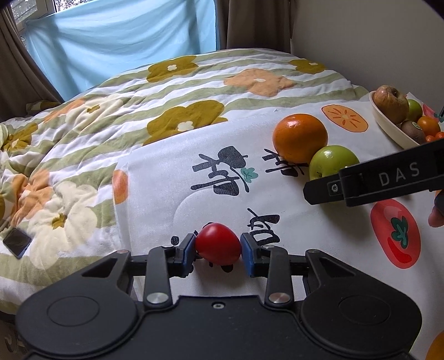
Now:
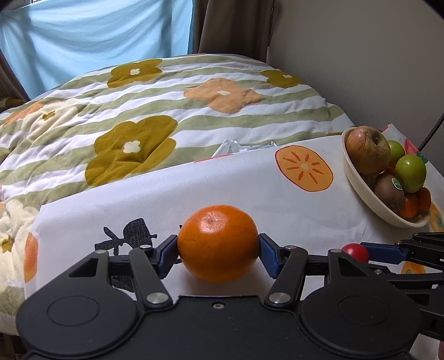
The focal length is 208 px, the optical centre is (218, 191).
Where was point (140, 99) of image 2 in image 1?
[184, 89]
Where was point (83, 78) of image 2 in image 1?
[121, 76]
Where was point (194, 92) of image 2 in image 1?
[233, 80]
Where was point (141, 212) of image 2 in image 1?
[230, 142]
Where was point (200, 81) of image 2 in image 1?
[236, 72]
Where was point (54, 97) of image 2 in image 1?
[95, 93]
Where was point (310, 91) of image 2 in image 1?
[335, 75]
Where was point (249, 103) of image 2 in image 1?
[284, 87]
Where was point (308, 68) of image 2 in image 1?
[330, 56]
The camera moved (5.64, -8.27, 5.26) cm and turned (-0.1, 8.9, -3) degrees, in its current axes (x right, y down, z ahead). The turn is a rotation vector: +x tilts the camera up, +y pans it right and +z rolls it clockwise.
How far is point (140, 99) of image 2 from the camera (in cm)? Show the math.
In image 1: (184, 89)
Lens distortion: too large to triangulate
Depth by eye ≈ 66.8 cm
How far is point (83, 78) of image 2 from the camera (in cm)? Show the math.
In image 1: (121, 76)
Lens distortion: too large to triangulate
Depth by eye ≈ 76.2 cm
